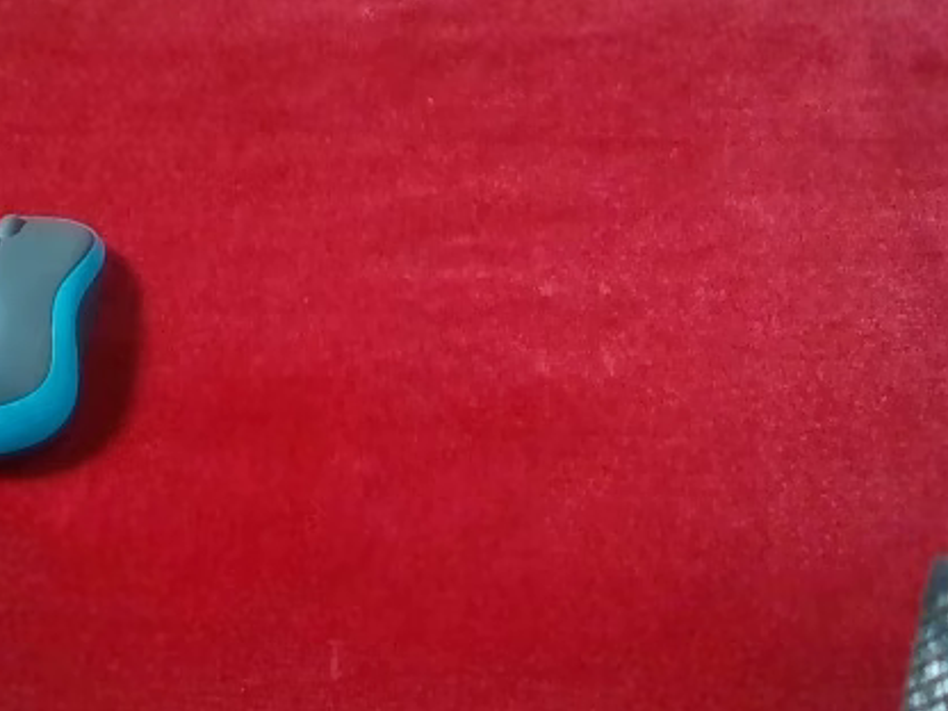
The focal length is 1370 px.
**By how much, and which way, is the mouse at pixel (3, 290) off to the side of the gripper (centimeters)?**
left by 10.2 centimeters

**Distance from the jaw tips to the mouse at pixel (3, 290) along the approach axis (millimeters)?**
298 millimeters

